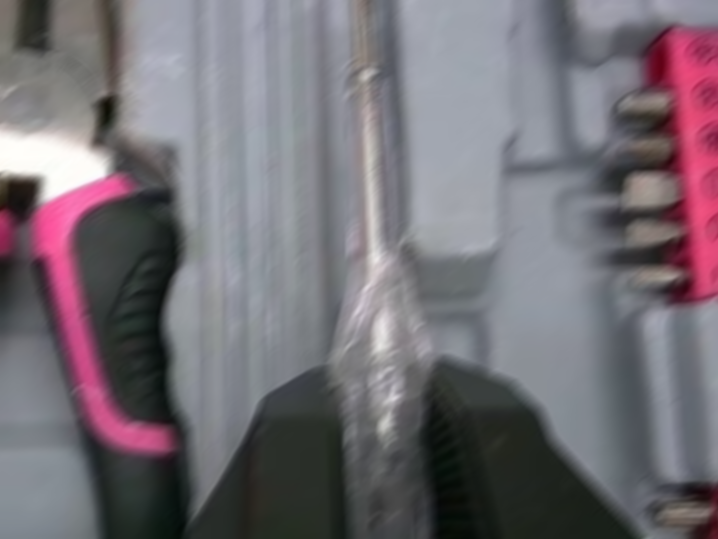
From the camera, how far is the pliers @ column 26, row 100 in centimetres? 12.5 cm.
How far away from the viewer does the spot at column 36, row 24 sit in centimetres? 12.9 cm.
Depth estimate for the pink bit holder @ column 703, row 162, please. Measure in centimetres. 12.8 cm.
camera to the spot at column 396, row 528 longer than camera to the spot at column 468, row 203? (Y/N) N.
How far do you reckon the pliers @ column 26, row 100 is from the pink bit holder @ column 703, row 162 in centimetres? 10.9 cm.
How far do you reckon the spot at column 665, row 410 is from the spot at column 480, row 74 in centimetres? 6.1 cm.
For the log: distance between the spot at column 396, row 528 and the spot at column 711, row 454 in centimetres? 5.4 cm.
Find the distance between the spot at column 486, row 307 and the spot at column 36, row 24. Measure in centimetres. 8.7 cm.
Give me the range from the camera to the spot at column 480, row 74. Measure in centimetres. 13.0 cm.
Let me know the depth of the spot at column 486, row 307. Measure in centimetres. 12.7 cm.
